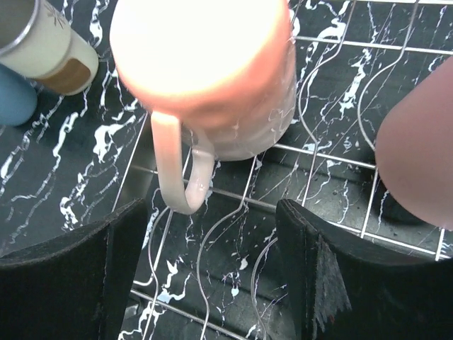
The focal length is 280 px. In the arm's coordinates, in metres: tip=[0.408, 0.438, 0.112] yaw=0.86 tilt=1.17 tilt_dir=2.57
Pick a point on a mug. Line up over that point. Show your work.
Mug: at (209, 65)
Going straight down, the gripper lands at: (246, 219)
Offset right in the picture ≈ 0.017 m, after correcting for the viewing angle (in raw pixels, the point is left of the landing spot)
Offset up in the picture ≈ 0.044 m
Picture right, in the arm's axes = (cos(yaw), sin(yaw)) = (cos(0.86), sin(0.86)) = (0.652, 0.758)
Picture up, in the arm's axes = (-sin(yaw), cos(yaw)) = (-0.758, 0.652)
Move = offset right * picture right + offset up * picture up = 0.017 * (0.652, 0.758) + 0.044 * (-0.758, 0.652) = (-0.022, 0.042) m
Target = tip + move = (0.408, 0.438) + (-0.022, 0.042) = (0.386, 0.480) m
Distance to move = sqrt((-0.022)^2 + 0.042^2) = 0.047 m
Lined up already (within 0.02 m)? 0.047 >= 0.02, so no
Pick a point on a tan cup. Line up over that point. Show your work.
Tan cup: at (414, 142)
Going straight down, the gripper lands at: (246, 219)
Offset right in the picture ≈ 0.097 m
Offset up in the picture ≈ 0.022 m
Picture right, in the arm's axes = (cos(yaw), sin(yaw)) = (cos(0.86), sin(0.86)) = (0.652, 0.758)
Picture up, in the arm's axes = (-sin(yaw), cos(yaw)) = (-0.758, 0.652)
Move = offset right * picture right + offset up * picture up = 0.097 * (0.652, 0.758) + 0.022 * (-0.758, 0.652) = (0.047, 0.088) m
Target = tip + move = (0.408, 0.438) + (0.047, 0.088) = (0.455, 0.526) m
Distance to move = sqrt(0.047^2 + 0.088^2) = 0.100 m
Lined up already (within 0.02 m)? 0.100 >= 0.02, so no
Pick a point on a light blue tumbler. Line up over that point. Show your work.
Light blue tumbler: at (18, 93)
Going straight down, the gripper lands at: (246, 219)
Offset right in the picture ≈ -0.237 m
Offset up in the picture ≈ 0.137 m
Picture right, in the arm's axes = (cos(yaw), sin(yaw)) = (cos(0.86), sin(0.86)) = (0.652, 0.758)
Picture up, in the arm's axes = (-sin(yaw), cos(yaw)) = (-0.758, 0.652)
Move = offset right * picture right + offset up * picture up = -0.237 * (0.652, 0.758) + 0.137 * (-0.758, 0.652) = (-0.258, -0.090) m
Target = tip + move = (0.408, 0.438) + (-0.258, -0.090) = (0.150, 0.348) m
Distance to move = sqrt((-0.258)^2 + (-0.090)^2) = 0.273 m
Lined up already (within 0.02 m)? 0.273 >= 0.02, so no
